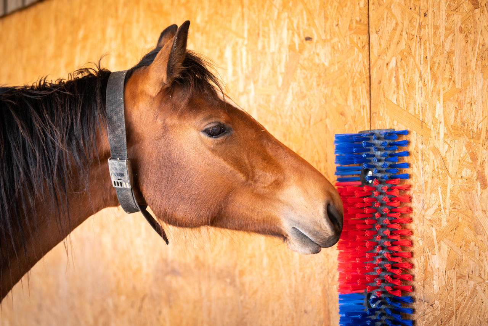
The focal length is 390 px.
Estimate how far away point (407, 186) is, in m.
1.122
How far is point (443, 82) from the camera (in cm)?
108.5
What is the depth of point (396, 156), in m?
1.142
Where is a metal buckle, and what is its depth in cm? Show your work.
Location: (120, 173)
Endpoints: (116, 159), (126, 188)
Apparent size = √((126 - 116)² + (188 - 159)²) = 31 px
Actual size ≈ 6.5 cm
Distance from the camera = focal length × actual size / apparent size = 390 × 6.5 / 31 = 81.8 cm
